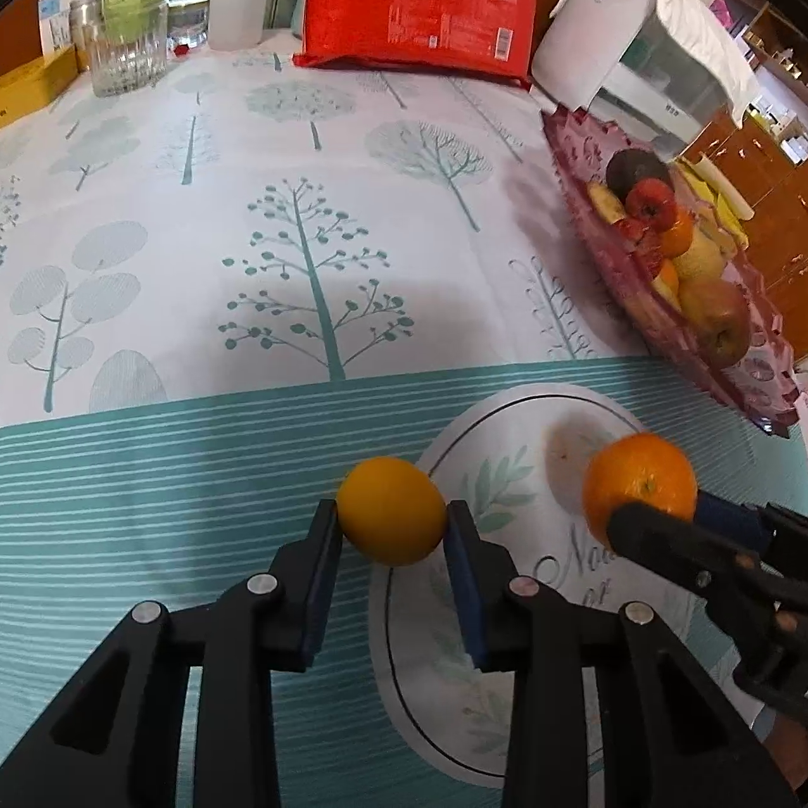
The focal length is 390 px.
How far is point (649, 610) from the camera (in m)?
0.062
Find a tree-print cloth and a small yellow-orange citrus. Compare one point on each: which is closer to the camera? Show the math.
Tree-print cloth: pixel (198, 251), depth ≈ 15.7 cm
Small yellow-orange citrus: pixel (392, 508), depth ≈ 10.6 cm
Comparison: 10.6 < 15.7
Closer: small yellow-orange citrus
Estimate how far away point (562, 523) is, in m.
0.158
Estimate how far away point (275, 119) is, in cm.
20.6
